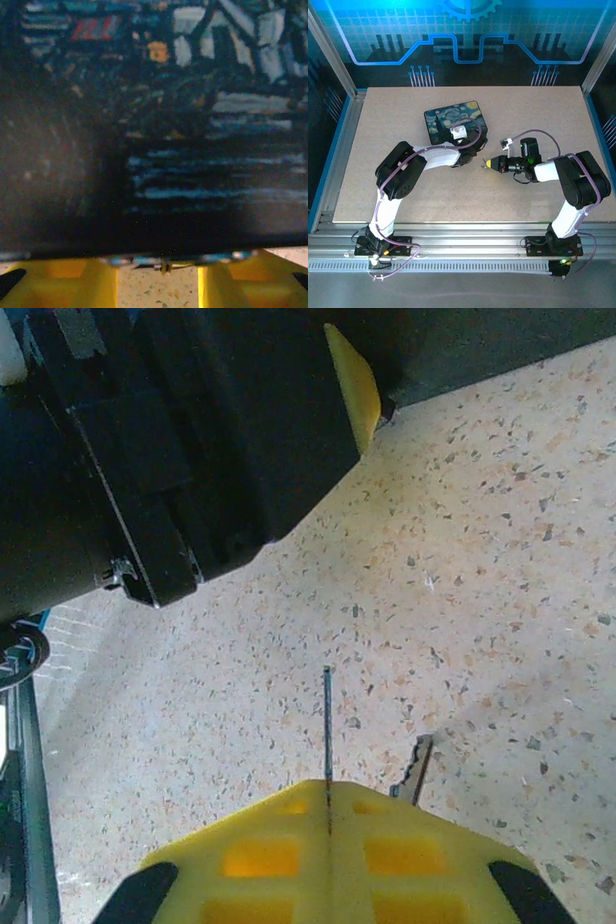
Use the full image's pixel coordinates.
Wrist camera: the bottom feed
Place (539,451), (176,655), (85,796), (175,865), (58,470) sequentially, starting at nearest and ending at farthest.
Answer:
(175,865), (58,470), (539,451), (176,655), (85,796)

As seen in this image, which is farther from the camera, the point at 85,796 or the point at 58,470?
the point at 85,796

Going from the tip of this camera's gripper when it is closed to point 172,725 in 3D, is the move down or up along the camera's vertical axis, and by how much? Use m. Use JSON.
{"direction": "down", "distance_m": 0.021}

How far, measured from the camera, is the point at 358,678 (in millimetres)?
163

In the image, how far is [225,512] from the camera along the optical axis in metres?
0.134

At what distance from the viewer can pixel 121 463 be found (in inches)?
3.93

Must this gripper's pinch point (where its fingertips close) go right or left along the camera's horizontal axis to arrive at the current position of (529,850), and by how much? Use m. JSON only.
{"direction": "right", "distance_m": 0.044}

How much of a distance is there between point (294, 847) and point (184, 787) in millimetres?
181

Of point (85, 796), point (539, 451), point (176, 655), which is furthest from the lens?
point (85, 796)

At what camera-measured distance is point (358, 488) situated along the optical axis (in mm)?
193

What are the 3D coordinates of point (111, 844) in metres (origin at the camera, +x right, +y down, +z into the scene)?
(-0.110, 0.128, 0.282)

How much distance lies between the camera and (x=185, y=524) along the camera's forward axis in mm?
123

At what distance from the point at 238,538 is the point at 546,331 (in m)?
0.097

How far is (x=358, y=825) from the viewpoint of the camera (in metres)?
0.072

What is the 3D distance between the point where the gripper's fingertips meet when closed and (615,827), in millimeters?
56

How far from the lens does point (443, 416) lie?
0.167 m

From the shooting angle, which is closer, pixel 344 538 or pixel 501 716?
pixel 501 716

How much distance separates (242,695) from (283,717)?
0.034 meters

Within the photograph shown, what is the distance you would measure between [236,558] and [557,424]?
93 mm

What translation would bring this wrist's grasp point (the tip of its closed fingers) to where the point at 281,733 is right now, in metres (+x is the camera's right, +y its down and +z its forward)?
(-0.014, 0.008, 0.095)

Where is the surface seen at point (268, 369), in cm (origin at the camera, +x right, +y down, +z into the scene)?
(-1.0, -6.2, 12.7)

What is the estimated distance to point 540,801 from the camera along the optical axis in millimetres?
107

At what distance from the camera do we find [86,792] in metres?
0.337

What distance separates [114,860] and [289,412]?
25.3cm

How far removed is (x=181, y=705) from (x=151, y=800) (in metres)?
0.051

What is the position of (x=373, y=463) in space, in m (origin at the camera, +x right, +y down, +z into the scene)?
(0.025, -0.058, 0.190)

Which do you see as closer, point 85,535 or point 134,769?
point 85,535
